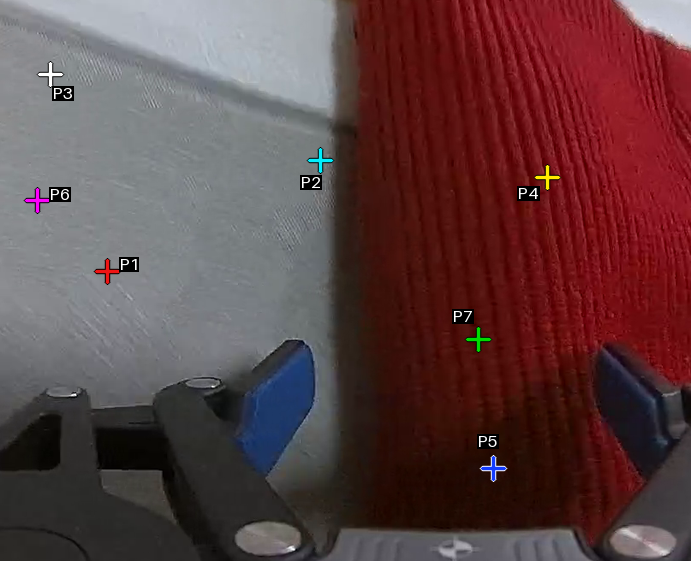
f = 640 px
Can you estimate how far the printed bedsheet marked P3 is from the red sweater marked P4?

169 millimeters

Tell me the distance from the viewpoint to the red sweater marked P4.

175 millimeters

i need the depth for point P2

237 millimeters

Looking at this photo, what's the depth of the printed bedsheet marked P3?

199 millimeters

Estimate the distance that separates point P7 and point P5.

34 millimeters

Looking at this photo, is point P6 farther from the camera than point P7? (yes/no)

yes

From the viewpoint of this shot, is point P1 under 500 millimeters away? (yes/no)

yes

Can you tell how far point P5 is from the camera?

150 millimeters

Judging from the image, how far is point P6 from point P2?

105 millimeters

